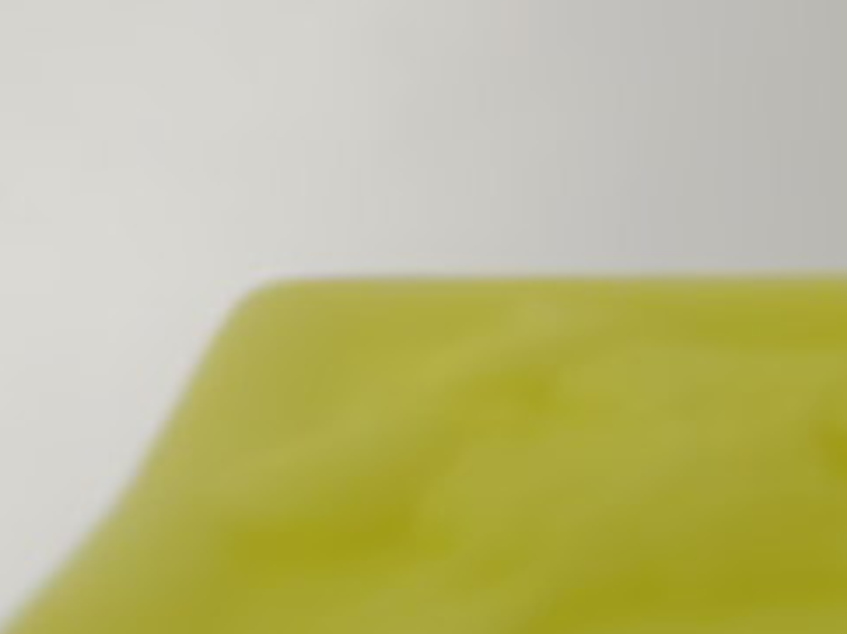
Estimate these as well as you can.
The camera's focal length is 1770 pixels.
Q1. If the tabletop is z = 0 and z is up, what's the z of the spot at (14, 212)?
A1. 0.000 m

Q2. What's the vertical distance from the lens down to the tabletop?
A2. 0.284 m

